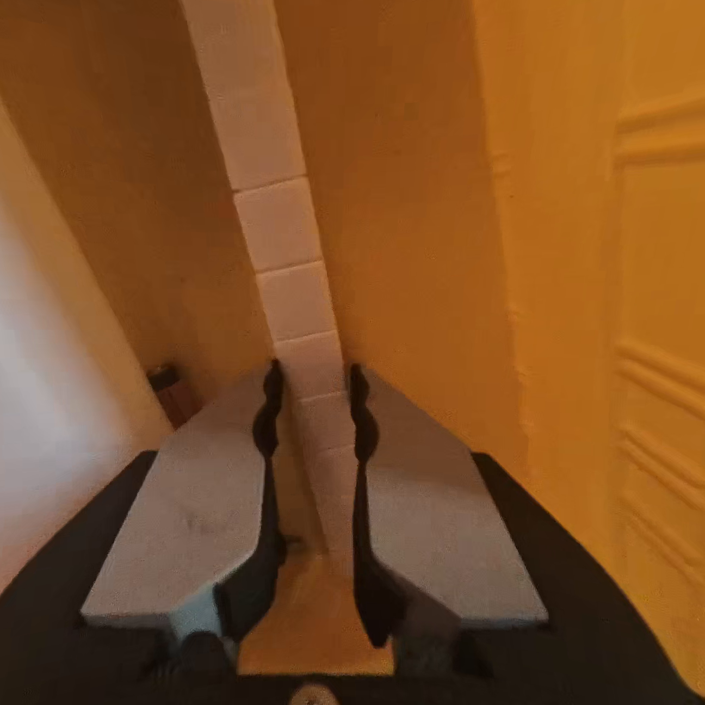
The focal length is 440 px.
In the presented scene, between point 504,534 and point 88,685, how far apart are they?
66mm

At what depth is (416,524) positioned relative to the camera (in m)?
0.076

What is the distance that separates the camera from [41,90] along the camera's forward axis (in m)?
0.124

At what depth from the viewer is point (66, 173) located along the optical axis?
5.16 inches

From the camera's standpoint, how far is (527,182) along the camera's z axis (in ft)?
0.407

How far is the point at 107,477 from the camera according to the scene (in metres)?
0.095

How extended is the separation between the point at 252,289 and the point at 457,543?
0.344 feet

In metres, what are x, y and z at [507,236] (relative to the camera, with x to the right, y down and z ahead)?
(0.045, -0.033, 0.142)

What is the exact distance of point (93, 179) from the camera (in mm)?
132

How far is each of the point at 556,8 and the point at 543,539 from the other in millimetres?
102

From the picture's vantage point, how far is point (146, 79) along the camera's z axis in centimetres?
12.7

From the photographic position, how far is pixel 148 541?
68mm

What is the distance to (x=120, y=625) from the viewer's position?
5.5 cm

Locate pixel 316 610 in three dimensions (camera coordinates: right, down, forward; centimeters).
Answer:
(-1.4, 9.8, 15.2)

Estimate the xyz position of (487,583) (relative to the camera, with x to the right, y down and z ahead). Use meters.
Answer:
(0.021, 0.037, 0.066)
